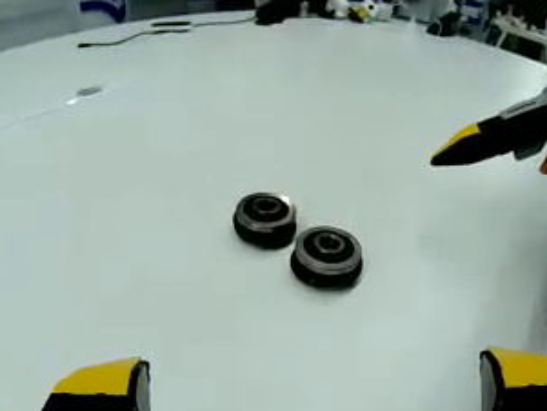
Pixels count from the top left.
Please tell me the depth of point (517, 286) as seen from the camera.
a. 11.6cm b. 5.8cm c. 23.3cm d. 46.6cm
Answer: c
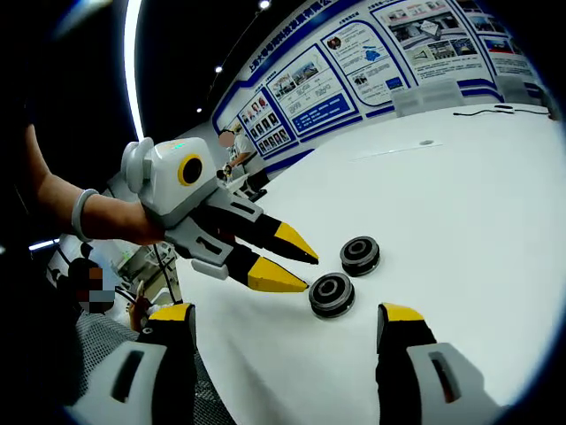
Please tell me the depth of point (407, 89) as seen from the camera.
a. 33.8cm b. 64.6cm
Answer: b
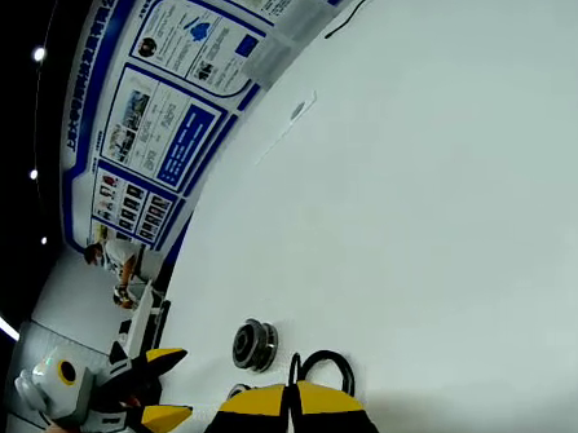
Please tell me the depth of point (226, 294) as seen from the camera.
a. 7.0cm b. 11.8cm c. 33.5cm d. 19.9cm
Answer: c
